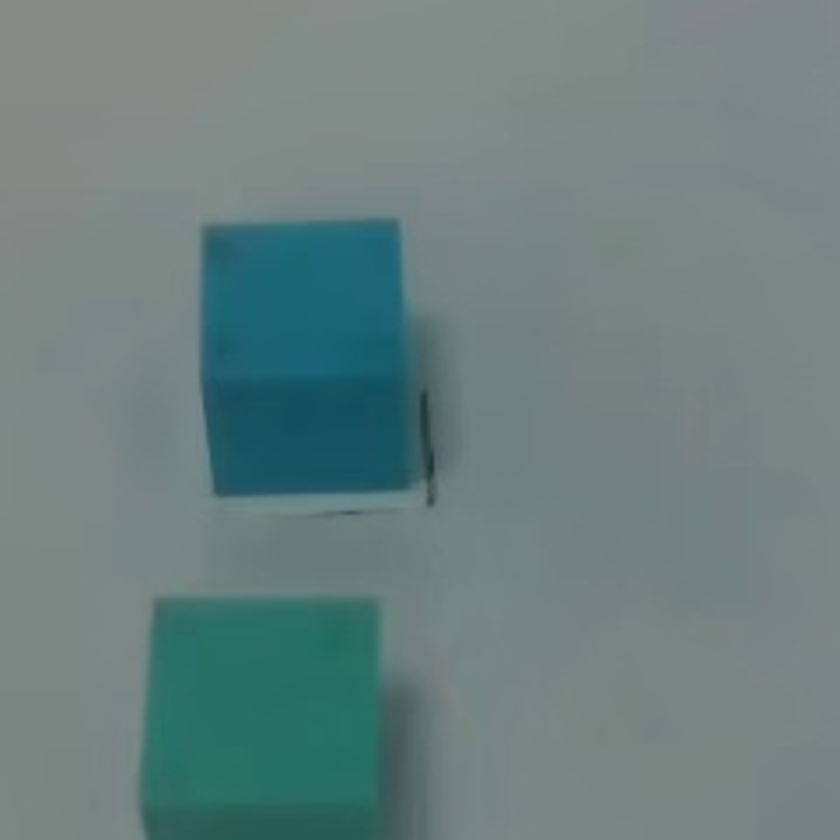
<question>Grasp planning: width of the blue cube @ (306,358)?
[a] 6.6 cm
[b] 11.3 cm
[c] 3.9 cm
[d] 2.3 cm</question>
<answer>[c] 3.9 cm</answer>
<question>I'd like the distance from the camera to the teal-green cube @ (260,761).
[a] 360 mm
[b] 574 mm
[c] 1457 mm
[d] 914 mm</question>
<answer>[a] 360 mm</answer>
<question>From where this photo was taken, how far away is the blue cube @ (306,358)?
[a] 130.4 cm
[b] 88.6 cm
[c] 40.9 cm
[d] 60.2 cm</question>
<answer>[c] 40.9 cm</answer>
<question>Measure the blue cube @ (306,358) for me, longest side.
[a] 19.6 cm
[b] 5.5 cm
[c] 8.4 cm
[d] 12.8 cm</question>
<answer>[b] 5.5 cm</answer>
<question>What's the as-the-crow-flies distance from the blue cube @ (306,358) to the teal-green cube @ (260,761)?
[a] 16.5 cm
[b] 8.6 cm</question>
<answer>[b] 8.6 cm</answer>
